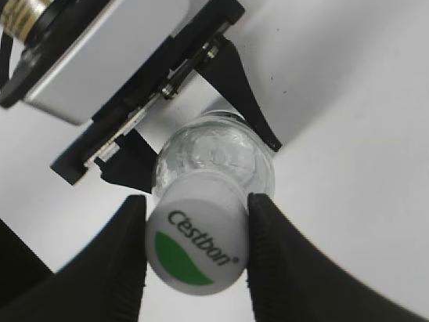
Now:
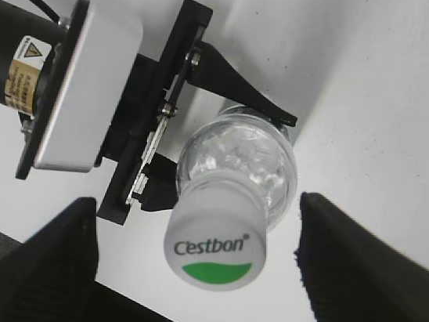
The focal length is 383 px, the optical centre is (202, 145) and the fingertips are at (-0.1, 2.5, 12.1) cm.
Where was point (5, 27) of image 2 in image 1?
out of view
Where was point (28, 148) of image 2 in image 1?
[24, 79]
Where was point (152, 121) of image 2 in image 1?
[146, 96]
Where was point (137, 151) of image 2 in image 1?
[118, 119]
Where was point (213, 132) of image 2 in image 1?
[207, 129]
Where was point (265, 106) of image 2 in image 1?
[259, 123]
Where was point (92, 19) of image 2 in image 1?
out of view
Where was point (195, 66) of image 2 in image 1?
[209, 58]
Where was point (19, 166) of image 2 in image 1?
[7, 94]
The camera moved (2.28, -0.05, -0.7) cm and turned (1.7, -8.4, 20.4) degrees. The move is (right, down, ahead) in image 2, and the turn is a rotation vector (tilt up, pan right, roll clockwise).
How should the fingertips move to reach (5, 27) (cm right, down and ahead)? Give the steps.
Match in image 1: out of view, so can't triangulate
Estimated depth ≈ 20.5 cm
Right of the camera = (x − centre x) × depth / focal length = (5 − 202) × 20.5 / 383 = -10.5 cm
Down from the camera = (y − centre y) × depth / focal length = (27 − 145) × 20.5 / 383 = -6.3 cm
Offset = (right, down, depth) − fingertips = (-10.5, -6.3, 20.5) − (-0.1, 2.5, 12.1) = (-10.4, -8.8, 8.4) cm
Between the fingers? no
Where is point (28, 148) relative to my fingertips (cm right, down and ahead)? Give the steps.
Match in image 1: (24, 79)
Lens distortion: small
Without the rotation = (24, 79) rotated by (-1.7, 8.4, -20.4) degrees = (79, 146)
Disparity in x = 79 − 28 = 51 px
Pixels from centre = 79 − 202 = -123 px
Depth = (focal length × move right − pixels from centre × move ahead) / disparity = (383 × 2.28 − (-123) × (-0.7)) / 51 = (873.24 − 86.1) / 51 = 787.14 / 51 = 15.4 cm
Right of the camera = (x − centre x) × depth / focal length = (28 − 202) × 15.4 / 383 = -7.0 cm
Down from the camera = (y − centre y) × depth / focal length = (148 − 145) × 15.4 / 383 = 0.1 cm
Offset = (right, down, depth) − fingertips = (-7.0, 0.1, 15.4) − (-0.1, 2.5, 12.1) = (-6.9, -2.4, 3.3) cm
Between the fingers? no
